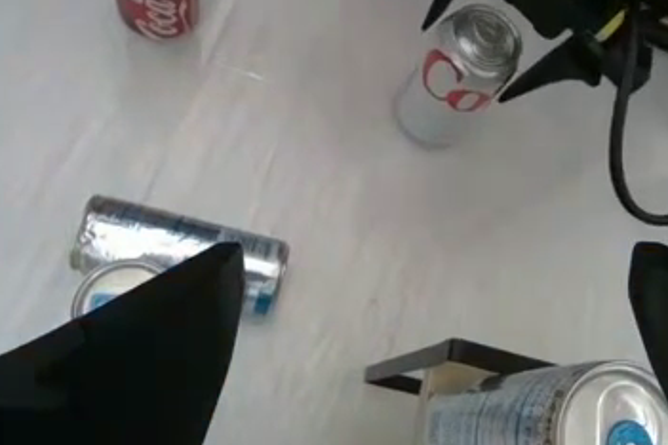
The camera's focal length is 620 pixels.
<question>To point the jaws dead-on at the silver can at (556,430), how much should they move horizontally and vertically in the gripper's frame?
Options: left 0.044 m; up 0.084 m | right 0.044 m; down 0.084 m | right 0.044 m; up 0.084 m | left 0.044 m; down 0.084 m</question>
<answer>right 0.044 m; down 0.084 m</answer>
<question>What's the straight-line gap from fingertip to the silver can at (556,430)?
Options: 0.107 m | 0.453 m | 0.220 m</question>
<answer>0.107 m</answer>
